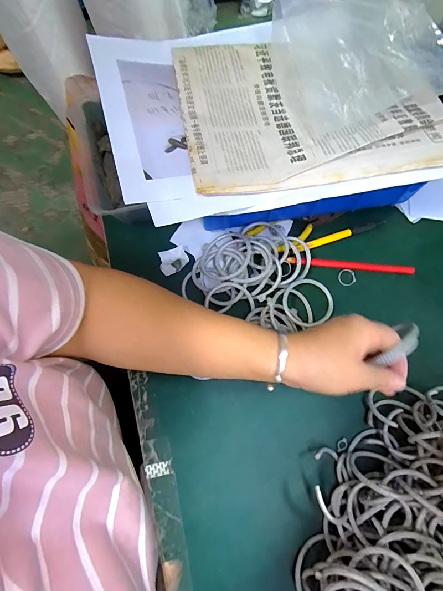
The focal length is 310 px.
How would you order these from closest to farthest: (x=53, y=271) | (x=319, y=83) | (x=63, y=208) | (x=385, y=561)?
(x=53, y=271), (x=385, y=561), (x=319, y=83), (x=63, y=208)

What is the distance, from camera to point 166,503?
314 mm

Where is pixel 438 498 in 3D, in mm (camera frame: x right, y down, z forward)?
(191, 179, 272)

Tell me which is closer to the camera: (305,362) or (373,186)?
(305,362)

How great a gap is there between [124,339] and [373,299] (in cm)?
29.4

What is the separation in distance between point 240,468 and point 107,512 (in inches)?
5.34

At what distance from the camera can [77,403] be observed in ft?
0.83

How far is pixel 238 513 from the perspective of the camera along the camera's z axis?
12.41 inches

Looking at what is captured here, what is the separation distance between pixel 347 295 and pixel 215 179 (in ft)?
0.70

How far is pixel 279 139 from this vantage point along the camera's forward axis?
1.034ft

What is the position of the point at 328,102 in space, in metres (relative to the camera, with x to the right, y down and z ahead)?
(0.103, -0.186, 0.298)

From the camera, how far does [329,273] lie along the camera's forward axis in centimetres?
38.2

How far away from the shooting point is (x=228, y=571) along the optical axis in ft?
0.98

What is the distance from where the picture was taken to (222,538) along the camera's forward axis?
308 millimetres

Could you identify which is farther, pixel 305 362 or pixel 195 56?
pixel 195 56

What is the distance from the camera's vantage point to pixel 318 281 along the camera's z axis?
1.233 feet

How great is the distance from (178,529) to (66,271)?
0.891 feet

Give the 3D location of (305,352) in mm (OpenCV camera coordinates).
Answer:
(67, 46, 248)

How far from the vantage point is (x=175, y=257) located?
15.13 inches

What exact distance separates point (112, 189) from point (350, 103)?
0.26m

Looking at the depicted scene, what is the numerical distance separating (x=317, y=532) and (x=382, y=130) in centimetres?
40.7

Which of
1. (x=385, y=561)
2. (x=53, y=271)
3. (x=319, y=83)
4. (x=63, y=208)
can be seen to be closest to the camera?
(x=53, y=271)
